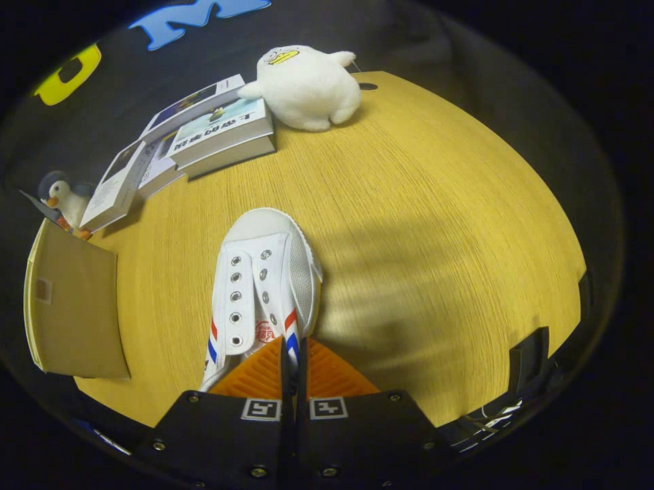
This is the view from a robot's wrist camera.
Could you check if the books at (x=220, y=132) is closer to the camera than 110mm? Write 1 for yes and 0 for no.
Answer:
0
What's the distance from my viewpoint to the point at (x=447, y=199)? A rough figure will do.
Answer:
Estimated at 230mm.
What's the depth to the point at (x=396, y=208)? A rough figure will do.
Answer:
Close to 235mm.
Ranking the point at (x=292, y=90) and the point at (x=288, y=352) by distance from the camera, which comes out farther?
Answer:
The point at (x=292, y=90) is further.
